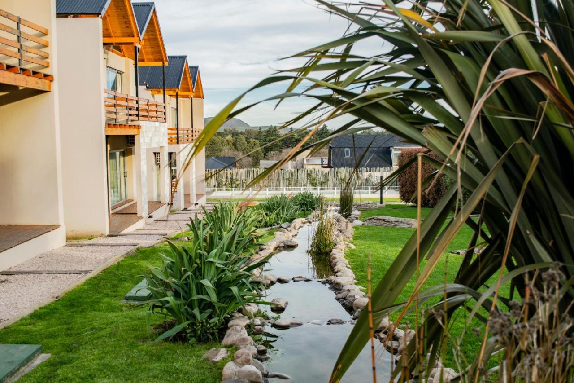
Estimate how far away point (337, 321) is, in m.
4.98
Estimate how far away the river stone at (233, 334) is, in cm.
414.1
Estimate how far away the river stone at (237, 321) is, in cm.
449.6
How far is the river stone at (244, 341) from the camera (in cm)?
396.5
